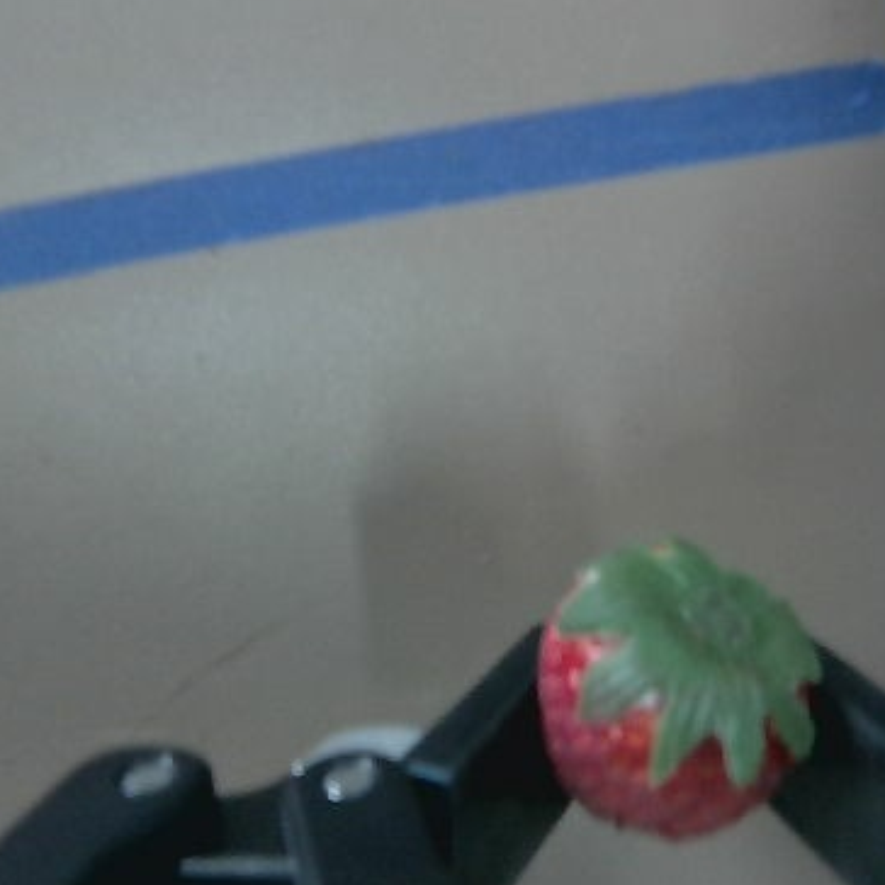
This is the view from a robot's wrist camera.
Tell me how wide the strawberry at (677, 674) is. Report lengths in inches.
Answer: 1.2
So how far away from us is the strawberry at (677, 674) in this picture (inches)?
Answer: 4.8
